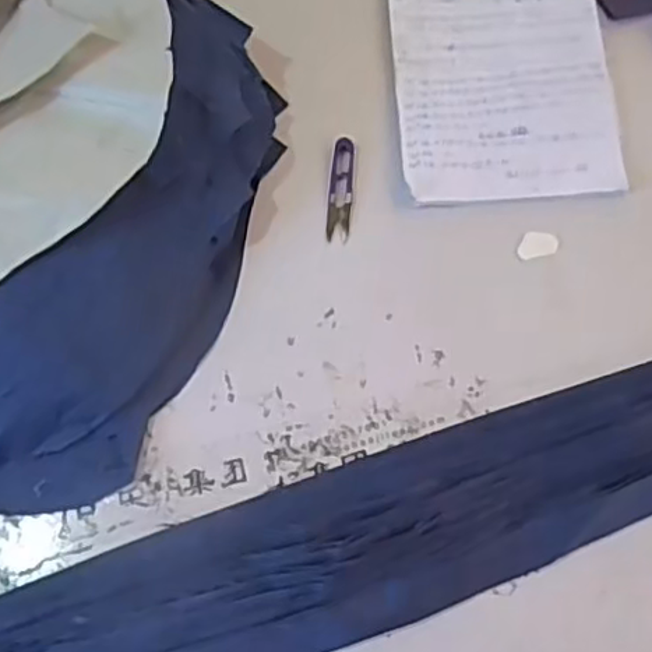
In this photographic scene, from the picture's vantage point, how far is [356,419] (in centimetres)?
69.5

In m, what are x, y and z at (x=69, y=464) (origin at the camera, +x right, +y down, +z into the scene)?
(-0.216, 0.117, 0.689)

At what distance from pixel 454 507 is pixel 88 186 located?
1.277ft

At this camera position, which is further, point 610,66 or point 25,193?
point 610,66

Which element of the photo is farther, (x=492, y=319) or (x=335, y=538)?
(x=492, y=319)

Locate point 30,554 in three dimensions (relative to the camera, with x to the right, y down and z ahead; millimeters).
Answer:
(-244, 189, 671)

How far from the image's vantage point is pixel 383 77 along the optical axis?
2.667 ft

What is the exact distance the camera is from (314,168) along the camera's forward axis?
0.785 m

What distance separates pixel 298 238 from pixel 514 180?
21.1cm

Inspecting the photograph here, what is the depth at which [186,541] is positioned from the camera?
0.655 meters

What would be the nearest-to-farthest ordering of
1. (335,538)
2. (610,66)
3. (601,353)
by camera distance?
(335,538)
(601,353)
(610,66)

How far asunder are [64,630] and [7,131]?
397mm

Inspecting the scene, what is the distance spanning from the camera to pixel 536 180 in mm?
764

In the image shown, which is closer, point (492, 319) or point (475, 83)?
point (492, 319)

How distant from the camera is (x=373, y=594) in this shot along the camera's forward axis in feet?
1.986

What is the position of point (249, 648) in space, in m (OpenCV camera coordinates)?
(-0.058, 0.245, 0.605)

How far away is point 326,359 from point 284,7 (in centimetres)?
39.2

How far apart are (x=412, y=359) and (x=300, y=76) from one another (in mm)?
318

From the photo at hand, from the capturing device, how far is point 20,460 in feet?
2.258

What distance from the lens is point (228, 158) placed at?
0.725 m

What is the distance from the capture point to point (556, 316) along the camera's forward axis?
0.713 metres

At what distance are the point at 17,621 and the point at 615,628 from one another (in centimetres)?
46.0

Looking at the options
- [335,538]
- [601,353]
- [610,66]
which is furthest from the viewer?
[610,66]
